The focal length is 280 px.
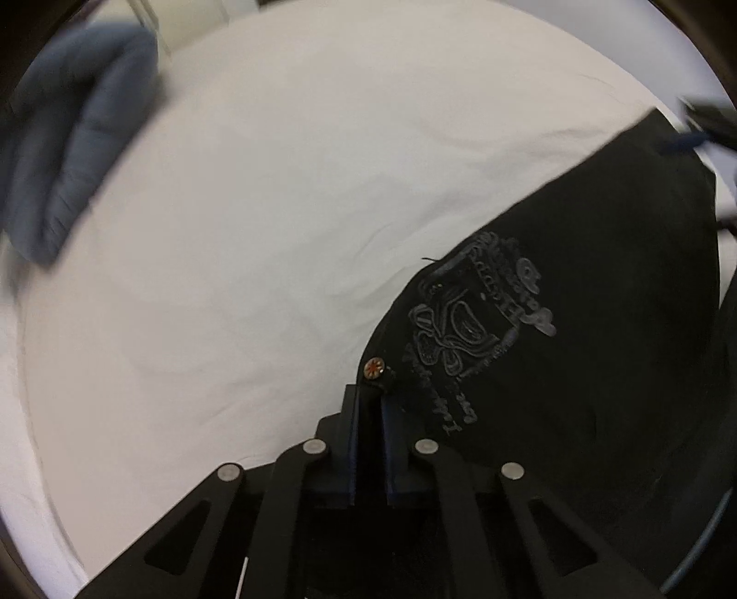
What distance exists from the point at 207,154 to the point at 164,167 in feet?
0.237

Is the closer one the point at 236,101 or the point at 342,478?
the point at 342,478

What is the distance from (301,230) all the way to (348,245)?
3.7 centimetres

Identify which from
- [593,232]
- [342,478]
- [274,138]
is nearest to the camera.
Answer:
[342,478]

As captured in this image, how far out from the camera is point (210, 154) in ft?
0.736

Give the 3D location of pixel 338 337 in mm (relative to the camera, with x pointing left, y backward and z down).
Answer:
(19, -168, 12)

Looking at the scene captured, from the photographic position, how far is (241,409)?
0.533 feet

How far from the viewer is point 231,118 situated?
0.238 m

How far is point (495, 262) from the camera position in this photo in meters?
0.158

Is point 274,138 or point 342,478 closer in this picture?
point 342,478

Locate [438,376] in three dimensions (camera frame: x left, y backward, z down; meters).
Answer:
(-0.036, -0.146, 0.031)

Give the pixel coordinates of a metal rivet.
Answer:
(373, 367)

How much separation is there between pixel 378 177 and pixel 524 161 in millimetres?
128

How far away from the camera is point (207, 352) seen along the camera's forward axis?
6.81 inches

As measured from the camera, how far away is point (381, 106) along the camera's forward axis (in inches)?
8.48

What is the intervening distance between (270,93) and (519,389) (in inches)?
15.09

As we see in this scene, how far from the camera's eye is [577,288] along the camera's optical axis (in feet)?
0.484

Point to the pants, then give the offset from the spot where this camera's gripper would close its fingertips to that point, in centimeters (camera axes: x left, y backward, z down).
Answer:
(576,346), offset (-12.7, -0.9, -1.7)

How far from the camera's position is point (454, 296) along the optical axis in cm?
15.4

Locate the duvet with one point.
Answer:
(69,152)
